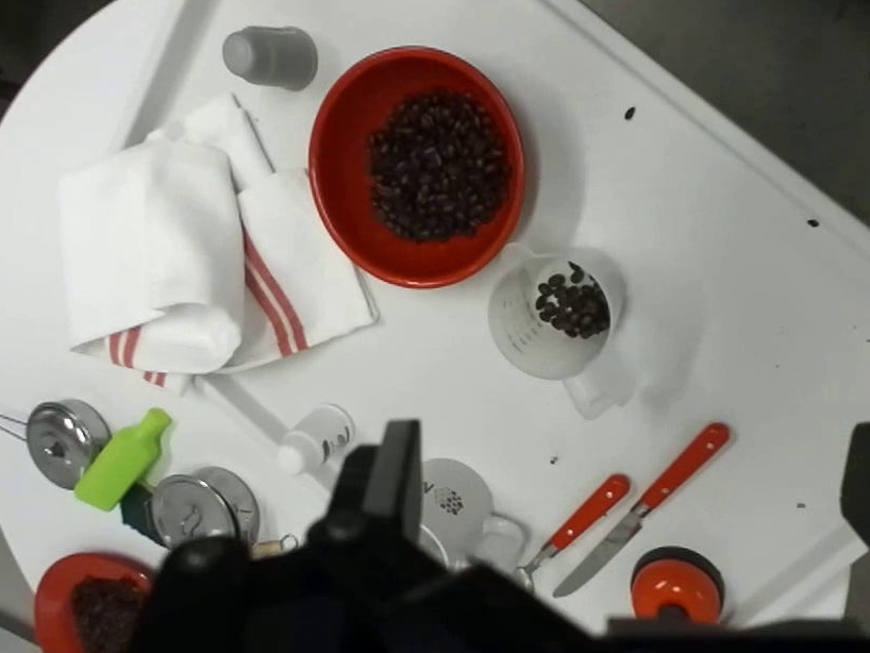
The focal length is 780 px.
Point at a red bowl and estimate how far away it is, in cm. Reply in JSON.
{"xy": [348, 180], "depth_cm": 59.1}
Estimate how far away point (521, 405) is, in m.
0.625
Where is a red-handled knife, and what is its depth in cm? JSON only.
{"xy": [680, 471], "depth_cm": 58.1}
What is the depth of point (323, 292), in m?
0.642
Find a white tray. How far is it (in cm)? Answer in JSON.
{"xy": [779, 372], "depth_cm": 54.6}
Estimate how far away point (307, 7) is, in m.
0.593
